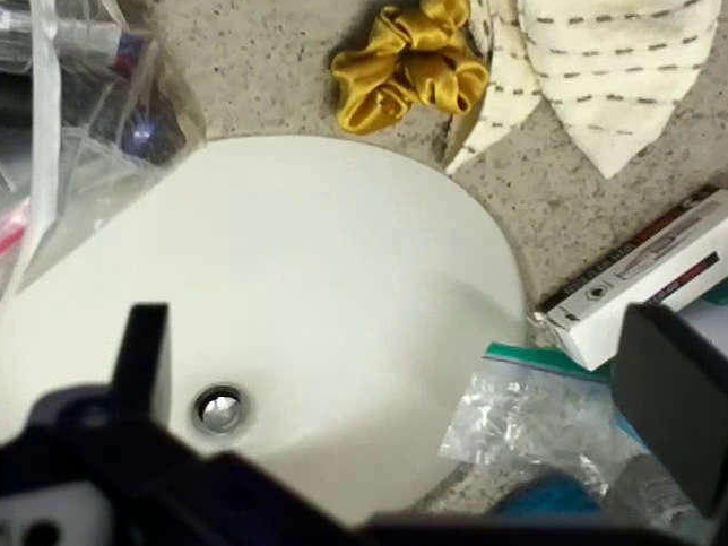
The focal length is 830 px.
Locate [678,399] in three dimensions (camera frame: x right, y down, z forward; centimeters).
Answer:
(5.1, 2.1, 14.7)

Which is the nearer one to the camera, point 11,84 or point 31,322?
point 11,84

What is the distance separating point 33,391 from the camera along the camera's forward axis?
1.761 ft

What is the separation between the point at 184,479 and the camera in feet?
0.306

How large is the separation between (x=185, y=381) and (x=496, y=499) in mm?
269

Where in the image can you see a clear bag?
(45, 57)

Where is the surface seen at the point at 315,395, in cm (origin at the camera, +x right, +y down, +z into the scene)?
(-3.8, 9.5, 64.9)

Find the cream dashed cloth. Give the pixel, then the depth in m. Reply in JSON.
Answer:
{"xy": [608, 34], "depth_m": 0.509}

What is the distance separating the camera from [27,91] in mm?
388

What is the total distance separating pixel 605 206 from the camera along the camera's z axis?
61.9cm

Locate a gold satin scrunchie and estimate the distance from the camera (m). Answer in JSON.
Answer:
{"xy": [408, 67], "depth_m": 0.503}

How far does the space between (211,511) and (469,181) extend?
1.641 feet

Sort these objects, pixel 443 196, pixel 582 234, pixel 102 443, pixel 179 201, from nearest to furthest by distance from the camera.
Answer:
pixel 102 443, pixel 179 201, pixel 443 196, pixel 582 234

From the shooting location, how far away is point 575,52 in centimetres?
51.4

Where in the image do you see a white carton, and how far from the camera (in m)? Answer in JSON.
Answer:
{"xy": [659, 271], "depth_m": 0.607}

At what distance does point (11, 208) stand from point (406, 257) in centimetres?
30.8

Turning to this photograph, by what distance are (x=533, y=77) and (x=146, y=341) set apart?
448 mm

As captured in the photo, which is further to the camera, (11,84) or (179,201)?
(179,201)

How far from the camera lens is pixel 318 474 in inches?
26.76

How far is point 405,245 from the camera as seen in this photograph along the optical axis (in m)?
0.598

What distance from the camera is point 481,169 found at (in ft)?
1.877
